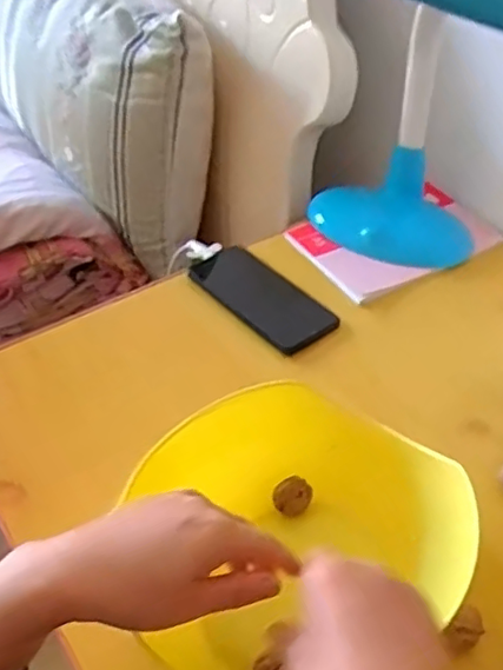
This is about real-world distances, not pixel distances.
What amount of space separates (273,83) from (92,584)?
0.66 meters

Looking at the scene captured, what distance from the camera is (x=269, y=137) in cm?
85.0

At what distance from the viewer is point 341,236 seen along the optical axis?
77.9 centimetres

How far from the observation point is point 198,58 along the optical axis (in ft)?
2.65

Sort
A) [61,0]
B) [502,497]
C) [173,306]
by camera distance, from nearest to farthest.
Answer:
[502,497] → [173,306] → [61,0]

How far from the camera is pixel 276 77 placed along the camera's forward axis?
829mm

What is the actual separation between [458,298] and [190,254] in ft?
0.94

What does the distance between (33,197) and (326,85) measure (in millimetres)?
390

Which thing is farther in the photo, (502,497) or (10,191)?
(10,191)

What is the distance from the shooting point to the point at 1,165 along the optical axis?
3.137 feet

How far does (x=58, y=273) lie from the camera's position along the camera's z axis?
3.175 feet

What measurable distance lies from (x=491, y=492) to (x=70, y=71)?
70.1cm

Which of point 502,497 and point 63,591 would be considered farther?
point 502,497

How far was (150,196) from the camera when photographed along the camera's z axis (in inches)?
35.17

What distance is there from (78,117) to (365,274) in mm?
425

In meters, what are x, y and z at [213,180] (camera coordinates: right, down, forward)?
(-0.045, -0.197, 0.919)

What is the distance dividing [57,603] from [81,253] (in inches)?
26.37

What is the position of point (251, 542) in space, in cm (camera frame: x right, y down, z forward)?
(0.0, 11.0, 36.1)

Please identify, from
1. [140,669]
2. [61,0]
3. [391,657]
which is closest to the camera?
[391,657]

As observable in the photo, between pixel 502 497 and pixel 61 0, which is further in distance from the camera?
pixel 61 0

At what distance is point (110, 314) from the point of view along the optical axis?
680 millimetres

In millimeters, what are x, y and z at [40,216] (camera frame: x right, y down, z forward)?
(-252, -141, 883)

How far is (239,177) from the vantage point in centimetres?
89.7
